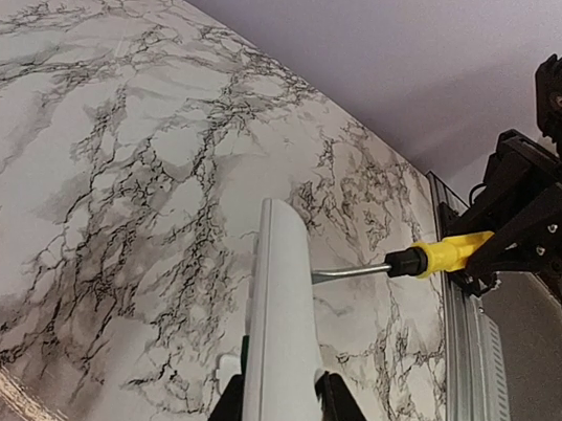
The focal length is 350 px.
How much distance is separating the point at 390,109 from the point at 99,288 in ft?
1.991

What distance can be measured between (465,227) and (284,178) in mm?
212

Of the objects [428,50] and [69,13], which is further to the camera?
[428,50]

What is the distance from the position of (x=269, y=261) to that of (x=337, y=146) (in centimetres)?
41.8

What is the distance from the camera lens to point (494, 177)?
0.196 meters

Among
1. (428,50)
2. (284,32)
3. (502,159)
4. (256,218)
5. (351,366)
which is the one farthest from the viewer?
(284,32)

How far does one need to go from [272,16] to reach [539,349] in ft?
2.580

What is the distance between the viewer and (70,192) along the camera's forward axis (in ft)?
0.705

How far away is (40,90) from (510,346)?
64.3 cm

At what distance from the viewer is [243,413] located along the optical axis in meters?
0.067

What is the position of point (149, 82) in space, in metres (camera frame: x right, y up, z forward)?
(-0.144, 0.139, 0.351)

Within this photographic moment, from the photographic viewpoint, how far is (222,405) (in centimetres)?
7.4

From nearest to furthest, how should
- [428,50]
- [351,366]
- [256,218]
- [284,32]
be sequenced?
[351,366] → [256,218] → [428,50] → [284,32]

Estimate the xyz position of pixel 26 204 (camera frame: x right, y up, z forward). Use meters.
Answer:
(-0.165, 0.003, 0.188)

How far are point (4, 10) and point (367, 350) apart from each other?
53.9 centimetres

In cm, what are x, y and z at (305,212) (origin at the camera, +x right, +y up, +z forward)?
(2.4, -0.2, 35.1)

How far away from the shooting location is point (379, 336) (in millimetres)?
288

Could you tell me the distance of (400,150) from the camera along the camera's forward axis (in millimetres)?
679

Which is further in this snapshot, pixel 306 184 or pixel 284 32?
pixel 284 32

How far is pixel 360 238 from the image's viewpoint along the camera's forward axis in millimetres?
374

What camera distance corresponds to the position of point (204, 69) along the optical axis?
438 mm

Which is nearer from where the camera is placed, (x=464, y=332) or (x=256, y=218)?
(x=256, y=218)

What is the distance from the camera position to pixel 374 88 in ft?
2.077
